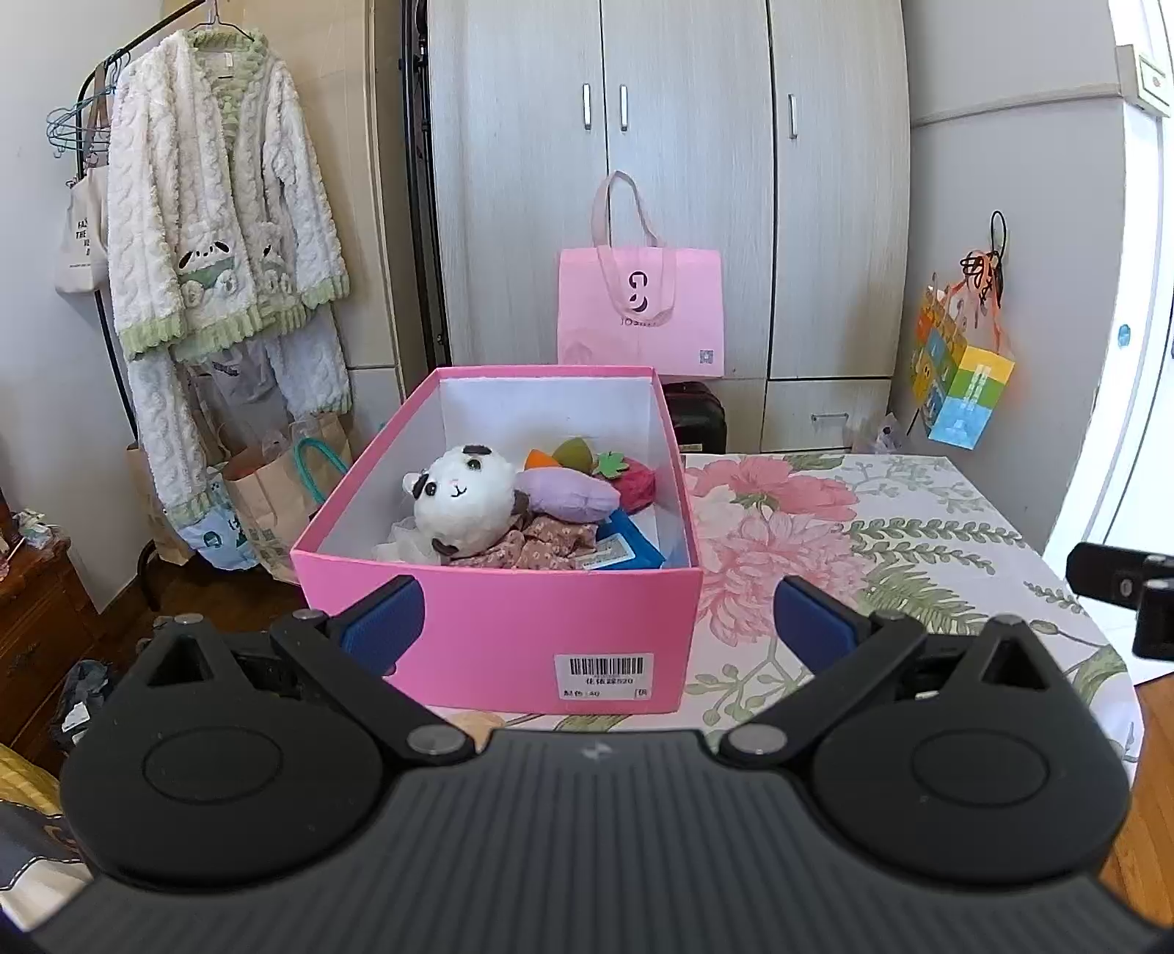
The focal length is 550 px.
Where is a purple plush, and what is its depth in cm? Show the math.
Position in the image: (569, 494)
Opposite edges: (559, 519), (574, 470)
Apparent size = √((574 − 559)² + (519 − 470)²) = 51 px
Physical size ≈ 3.6 cm
Distance from the camera = focal length × physical size ÷ apparent size = 550 × 3.6 ÷ 51 = 38.8 cm
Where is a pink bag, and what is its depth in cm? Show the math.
Position in the image: (646, 306)
Opposite edges: (559, 272), (721, 277)
Apparent size = √((721 − 559)² + (277 − 272)²) = 162 px
Physical size ≈ 31.2 cm
Distance from the camera = focal length × physical size ÷ apparent size = 550 × 31.2 ÷ 162 = 105.9 cm
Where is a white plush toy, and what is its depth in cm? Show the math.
Position in the image: (467, 501)
Opposite edges: (418, 528), (516, 471)
Apparent size = √((516 − 418)² + (528 − 471)²) = 113 px
Physical size ≈ 7.5 cm
Distance from the camera = focal length × physical size ÷ apparent size = 550 × 7.5 ÷ 113 = 36.5 cm
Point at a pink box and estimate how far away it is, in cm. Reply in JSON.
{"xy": [495, 627], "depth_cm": 25.4}
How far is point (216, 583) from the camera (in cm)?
127.5
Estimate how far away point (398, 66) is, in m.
1.042
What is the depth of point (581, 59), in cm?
88.2
